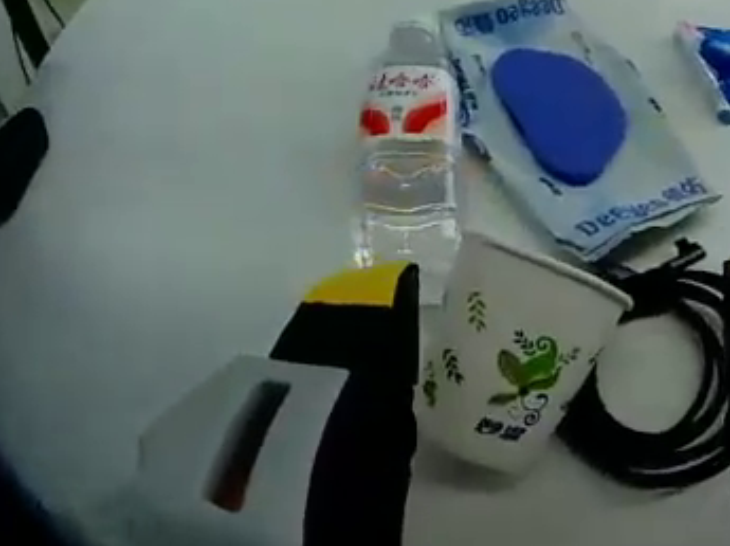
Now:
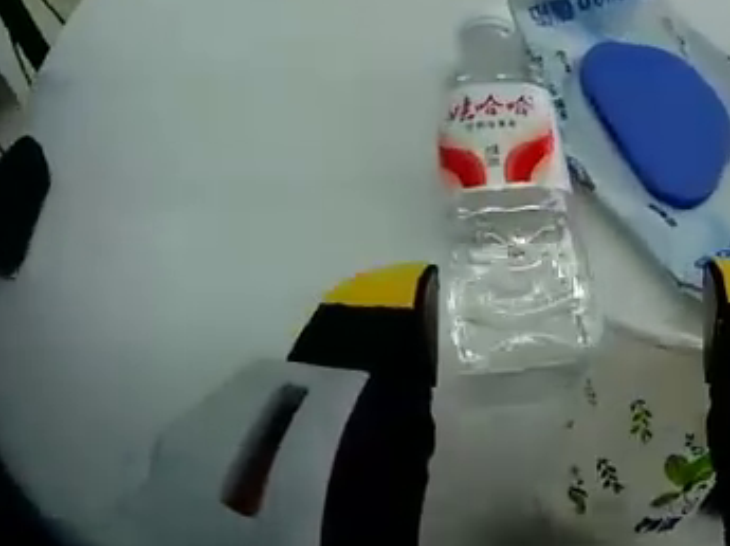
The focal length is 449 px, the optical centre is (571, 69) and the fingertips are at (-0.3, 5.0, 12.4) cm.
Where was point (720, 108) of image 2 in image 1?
[616, 105]
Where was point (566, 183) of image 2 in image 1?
[456, 142]
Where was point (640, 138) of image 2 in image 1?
[539, 127]
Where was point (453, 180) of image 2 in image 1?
[365, 134]
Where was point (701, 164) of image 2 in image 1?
[592, 149]
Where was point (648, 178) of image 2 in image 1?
[544, 159]
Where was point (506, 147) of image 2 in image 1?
[408, 108]
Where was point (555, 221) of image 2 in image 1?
[440, 164]
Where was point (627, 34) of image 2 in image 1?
[538, 44]
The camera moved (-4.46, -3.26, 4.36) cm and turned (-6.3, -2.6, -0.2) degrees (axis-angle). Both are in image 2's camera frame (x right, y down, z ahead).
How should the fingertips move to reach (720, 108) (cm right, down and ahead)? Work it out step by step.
In image 1: (616, 105)
Lens distortion: too large to triangulate
Estimated depth ~ 25.4 cm
Right of the camera ~ 8.8 cm
Down from the camera ~ 2.3 cm
Offset = (right, down, depth) - fingertips = (8.8, 2.3, 25.4) - (-0.3, 5.0, 12.4) = (9.1, -2.7, 13.0) cm
Between the fingers? no
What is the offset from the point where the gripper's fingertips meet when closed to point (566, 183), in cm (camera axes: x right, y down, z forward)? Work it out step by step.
In image 1: (456, 142)
Lens distortion: small
Corrected for the turn = (456, 142) rotated by (6.3, 2.6, 0.2) degrees = (479, 91)
Disparity in y = 91 - 183 = -92 px
Pixels from centre = 91 - 69 = 22 px
Depth = (focal length * move down - pixels from centre * move ahead) / disparity = (449 * (-3.26) - 22 * 4.36) / (-92) = (-1463.74 - 95.92) / (-92) = -1559.66 / (-92) = 17.0 cm
Right of the camera = (x - centre x) * depth / focal length = (566 - 571) * 17.0 / 449 = -0.2 cm
Down from the camera = (y - centre y) * depth / focal length = (183 - 69) * 17.0 / 449 = 4.3 cm
Offset = (right, down, depth) - fingertips = (-0.2, 4.3, 17.0) - (-0.3, 5.0, 12.4) = (0.1, -0.7, 4.6) cm
Between the fingers? no
